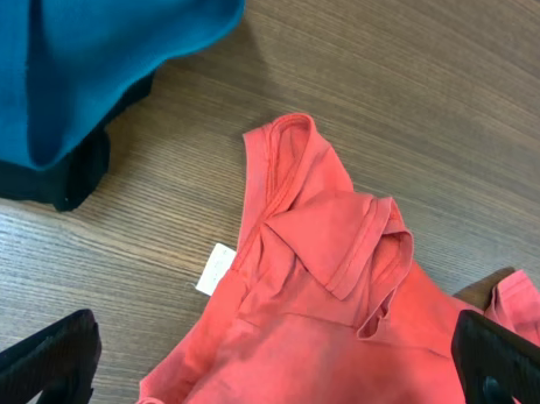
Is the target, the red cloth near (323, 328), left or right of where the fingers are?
right
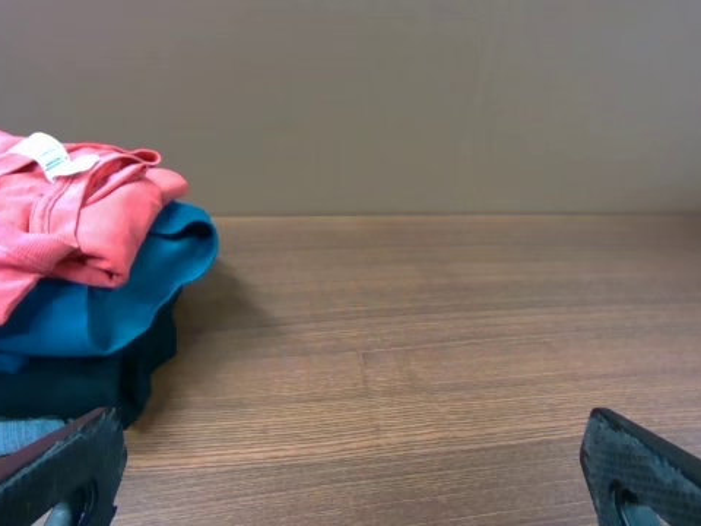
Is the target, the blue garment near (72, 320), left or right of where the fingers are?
left
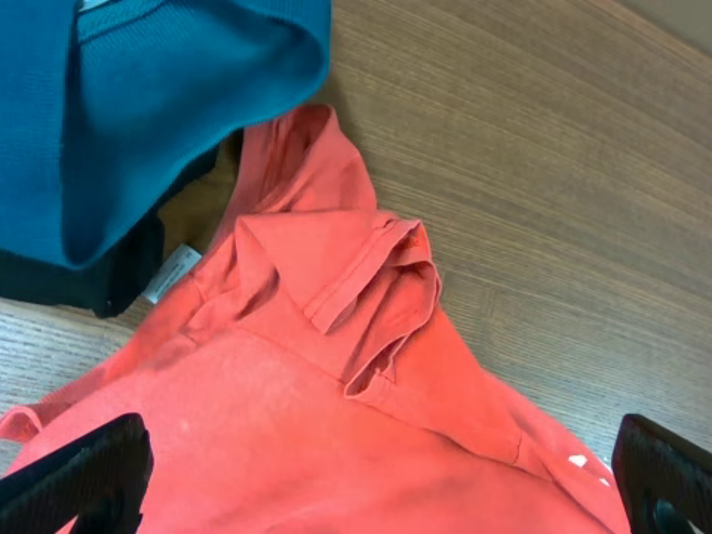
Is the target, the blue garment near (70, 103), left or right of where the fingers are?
left
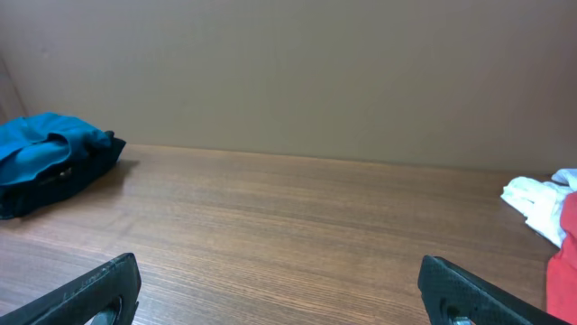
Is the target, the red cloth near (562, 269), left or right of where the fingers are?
right
